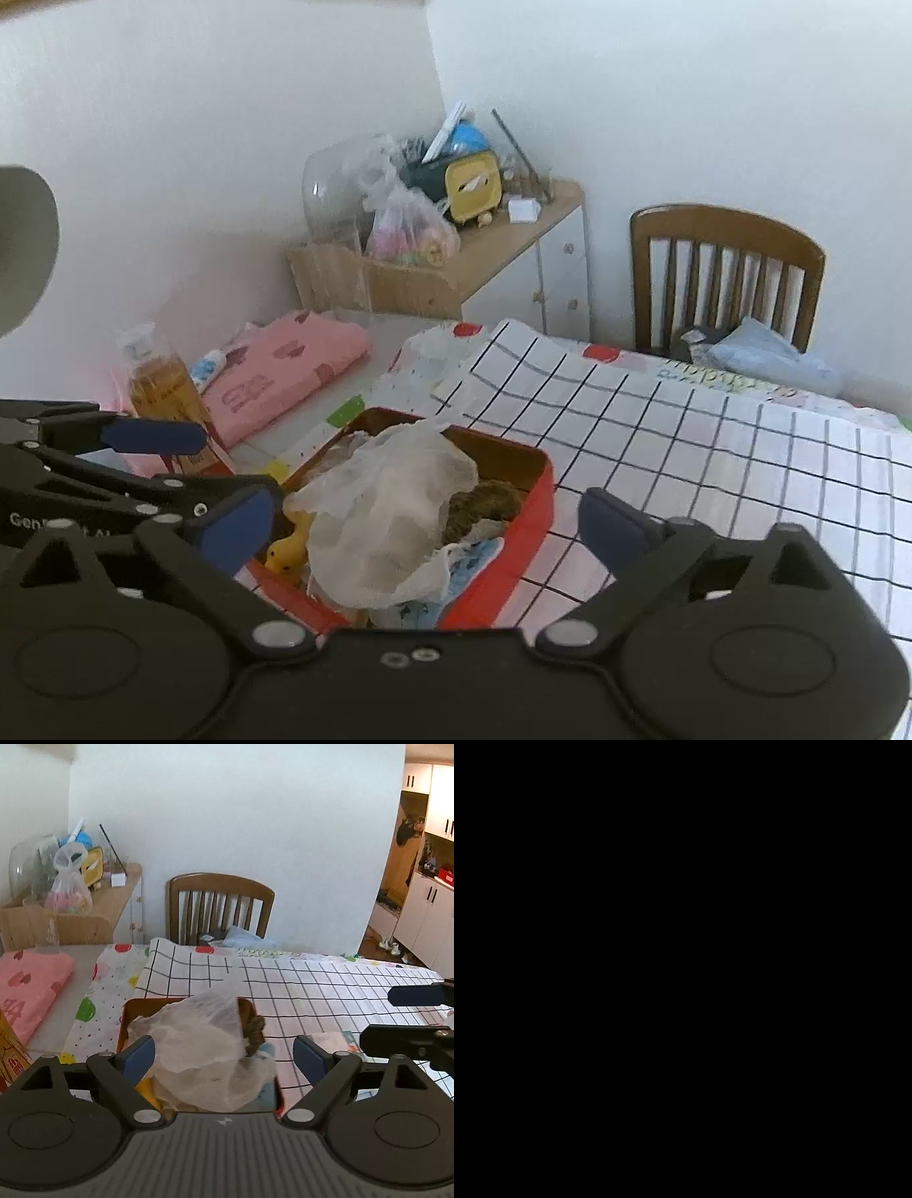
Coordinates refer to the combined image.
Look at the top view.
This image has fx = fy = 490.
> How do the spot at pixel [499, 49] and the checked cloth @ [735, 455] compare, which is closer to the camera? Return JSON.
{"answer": "checked cloth @ [735, 455]"}
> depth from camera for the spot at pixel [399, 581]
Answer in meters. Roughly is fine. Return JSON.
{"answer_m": 0.27}
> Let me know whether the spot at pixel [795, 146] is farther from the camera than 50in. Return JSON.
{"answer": false}
